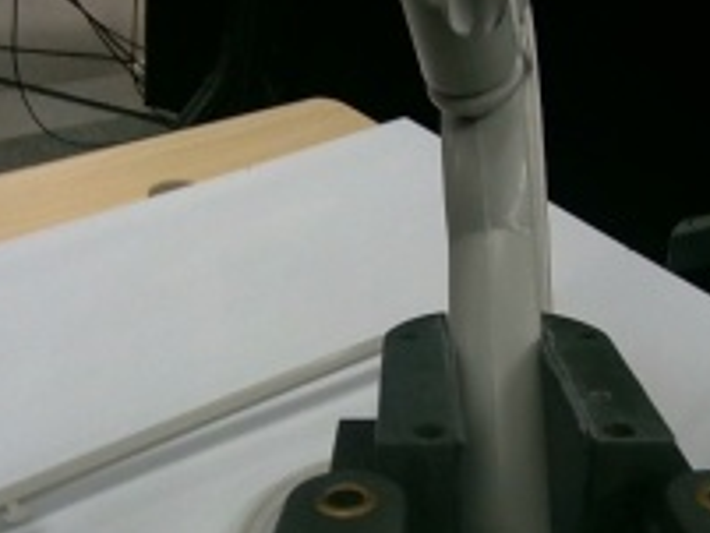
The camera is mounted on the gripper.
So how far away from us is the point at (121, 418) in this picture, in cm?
39 centimetres

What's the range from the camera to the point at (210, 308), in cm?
47 centimetres

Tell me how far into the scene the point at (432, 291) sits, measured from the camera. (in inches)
21 inches

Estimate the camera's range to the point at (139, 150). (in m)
0.63 metres

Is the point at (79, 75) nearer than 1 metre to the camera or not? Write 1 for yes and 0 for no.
0

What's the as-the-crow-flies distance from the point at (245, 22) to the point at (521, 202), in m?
1.48 metres

